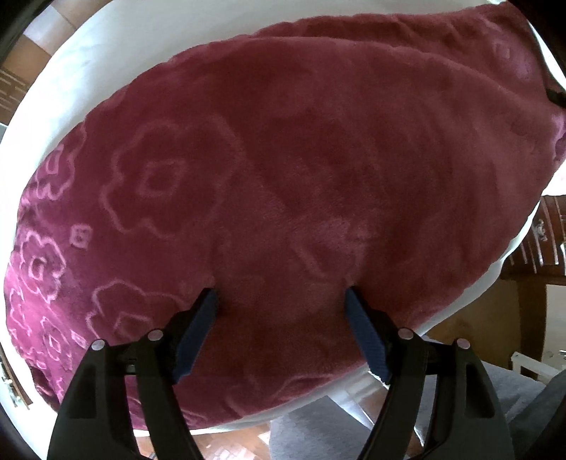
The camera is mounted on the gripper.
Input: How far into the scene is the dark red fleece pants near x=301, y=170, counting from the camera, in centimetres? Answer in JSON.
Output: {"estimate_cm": 11.6}
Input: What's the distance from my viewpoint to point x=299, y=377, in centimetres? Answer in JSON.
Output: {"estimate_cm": 11.6}
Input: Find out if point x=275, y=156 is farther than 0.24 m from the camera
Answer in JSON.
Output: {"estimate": false}
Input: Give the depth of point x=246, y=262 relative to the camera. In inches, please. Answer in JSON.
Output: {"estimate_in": 4.7}
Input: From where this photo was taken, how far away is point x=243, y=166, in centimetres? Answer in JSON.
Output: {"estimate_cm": 11.8}
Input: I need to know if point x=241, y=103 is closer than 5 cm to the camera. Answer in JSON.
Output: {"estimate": false}
